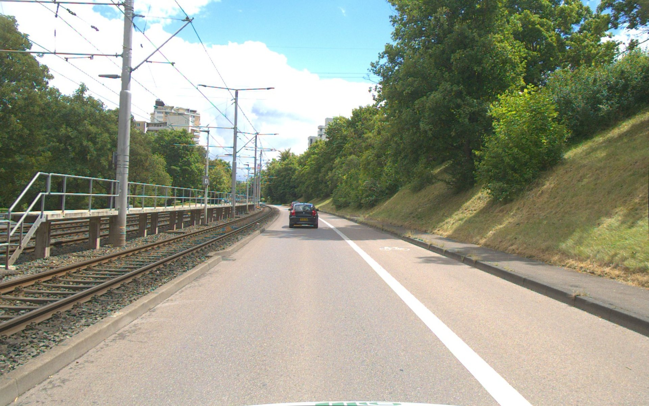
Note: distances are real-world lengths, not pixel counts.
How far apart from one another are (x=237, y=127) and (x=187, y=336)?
42667mm

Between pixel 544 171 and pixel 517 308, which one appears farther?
pixel 544 171

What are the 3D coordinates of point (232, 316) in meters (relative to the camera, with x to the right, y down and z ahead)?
(-1.30, 1.49, 7.31)

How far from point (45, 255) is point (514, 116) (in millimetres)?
17390

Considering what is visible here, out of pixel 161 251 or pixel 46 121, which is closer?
pixel 161 251

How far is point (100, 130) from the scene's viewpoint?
43858mm

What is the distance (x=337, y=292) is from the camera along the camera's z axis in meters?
9.39

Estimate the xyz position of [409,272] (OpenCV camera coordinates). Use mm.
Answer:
(1797, 1550, 12232)

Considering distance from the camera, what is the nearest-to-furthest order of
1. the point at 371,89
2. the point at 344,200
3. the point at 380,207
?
the point at 371,89
the point at 380,207
the point at 344,200

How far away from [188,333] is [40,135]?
135 feet

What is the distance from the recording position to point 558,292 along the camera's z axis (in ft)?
29.5

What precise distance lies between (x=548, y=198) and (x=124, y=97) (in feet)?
46.7

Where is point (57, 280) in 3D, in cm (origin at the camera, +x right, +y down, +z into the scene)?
(-515, 146, 1032)

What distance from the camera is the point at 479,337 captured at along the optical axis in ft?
20.8

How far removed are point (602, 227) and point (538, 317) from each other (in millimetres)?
6422

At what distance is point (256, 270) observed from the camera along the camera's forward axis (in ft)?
40.1

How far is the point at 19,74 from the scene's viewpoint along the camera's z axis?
43.2 meters

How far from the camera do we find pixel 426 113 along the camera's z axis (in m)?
27.2

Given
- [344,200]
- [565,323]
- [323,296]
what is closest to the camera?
[565,323]

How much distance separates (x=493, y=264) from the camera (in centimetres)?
1234

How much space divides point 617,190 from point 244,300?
10775 millimetres

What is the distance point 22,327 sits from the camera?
6459 mm
